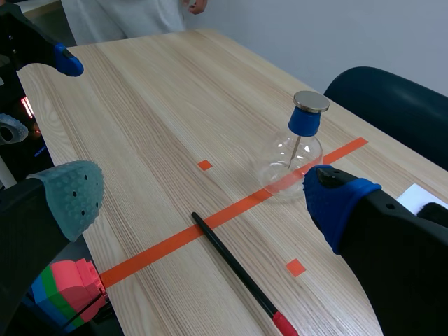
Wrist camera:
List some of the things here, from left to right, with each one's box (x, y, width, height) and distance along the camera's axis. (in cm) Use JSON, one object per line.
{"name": "clear glass bottle", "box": [255, 91, 74, 109], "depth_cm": 39.2}
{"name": "dark blue chair", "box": [324, 66, 124, 104], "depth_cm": 58.1}
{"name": "white paper", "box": [397, 183, 51, 32], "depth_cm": 35.2}

